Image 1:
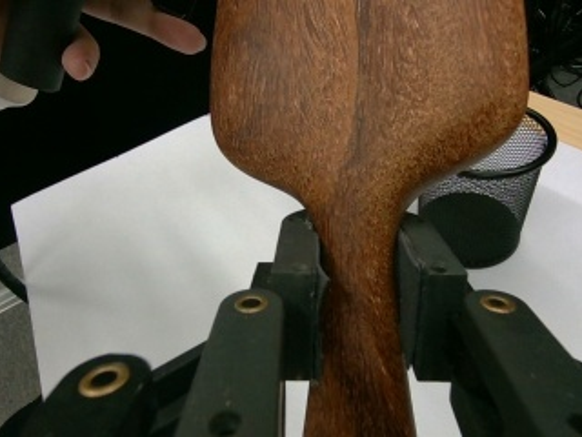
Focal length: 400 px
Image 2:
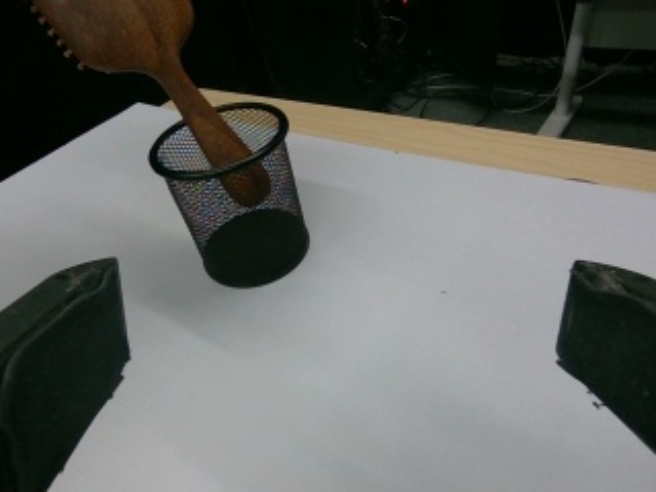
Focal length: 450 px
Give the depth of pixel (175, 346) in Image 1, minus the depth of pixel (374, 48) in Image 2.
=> -149.8 cm.
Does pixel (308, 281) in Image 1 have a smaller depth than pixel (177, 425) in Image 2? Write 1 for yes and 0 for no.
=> 1
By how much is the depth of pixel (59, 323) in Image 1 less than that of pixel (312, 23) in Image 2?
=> 113.1 cm.
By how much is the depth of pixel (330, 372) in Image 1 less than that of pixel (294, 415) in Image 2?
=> 15.8 cm.
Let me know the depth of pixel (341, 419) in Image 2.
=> 23.0 cm.
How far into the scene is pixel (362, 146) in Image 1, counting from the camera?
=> 7.3 cm.
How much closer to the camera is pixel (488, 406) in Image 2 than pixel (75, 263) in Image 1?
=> 16.4 cm.
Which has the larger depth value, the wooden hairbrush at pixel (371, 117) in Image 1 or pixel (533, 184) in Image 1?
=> Pixel (533, 184) in Image 1.
